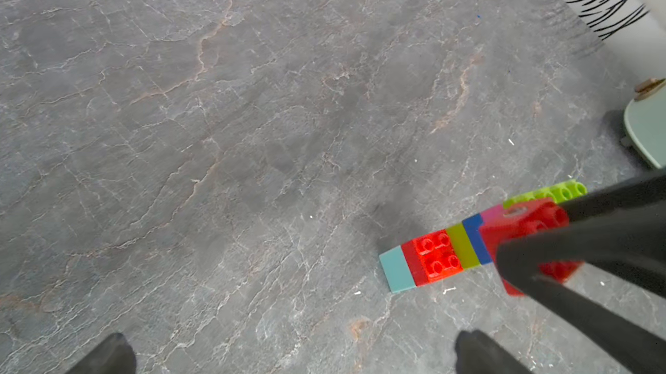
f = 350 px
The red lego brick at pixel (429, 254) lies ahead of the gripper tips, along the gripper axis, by 13.8 centimetres.
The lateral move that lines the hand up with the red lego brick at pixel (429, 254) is 10.3 centimetres to the right.
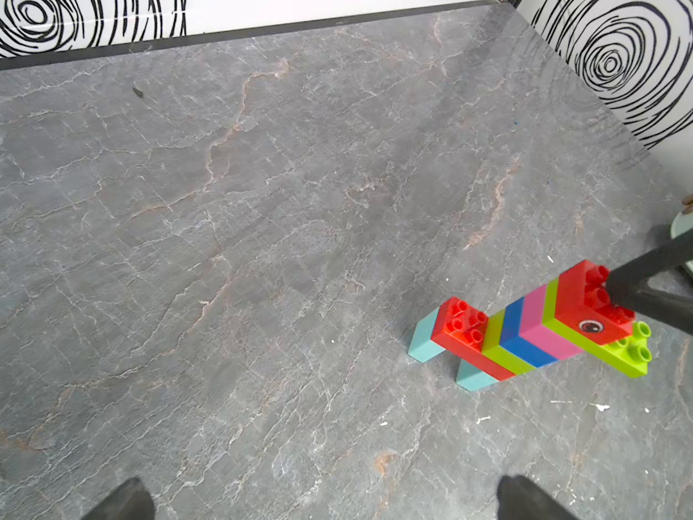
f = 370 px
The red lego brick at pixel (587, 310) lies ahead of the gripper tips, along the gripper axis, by 11.1 centimetres.
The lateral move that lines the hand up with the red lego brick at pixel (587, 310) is 14.4 centimetres to the right.
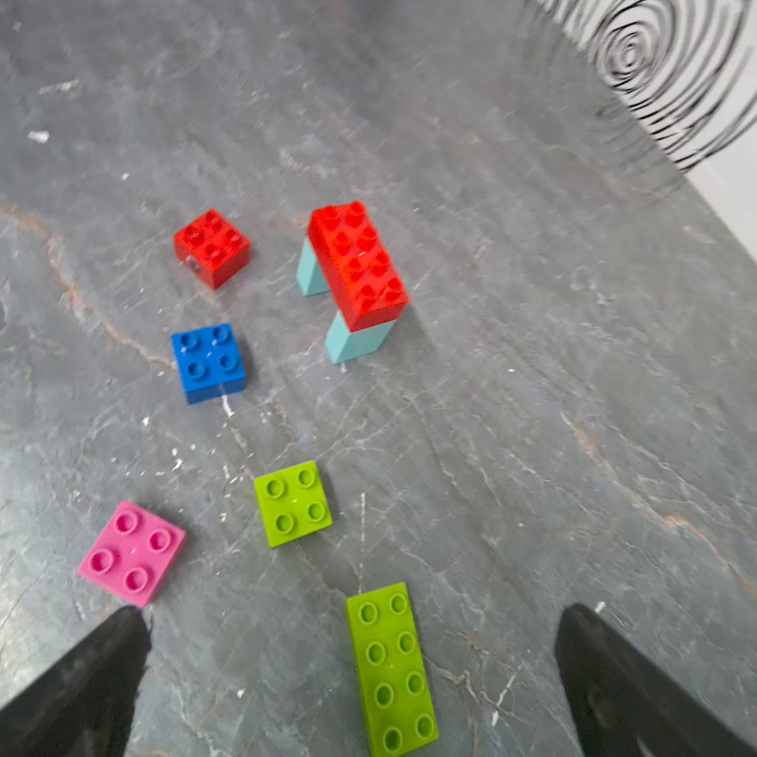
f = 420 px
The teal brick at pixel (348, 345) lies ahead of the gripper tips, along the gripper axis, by 16.6 centimetres.
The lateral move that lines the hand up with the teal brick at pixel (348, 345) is 0.6 centimetres to the left.
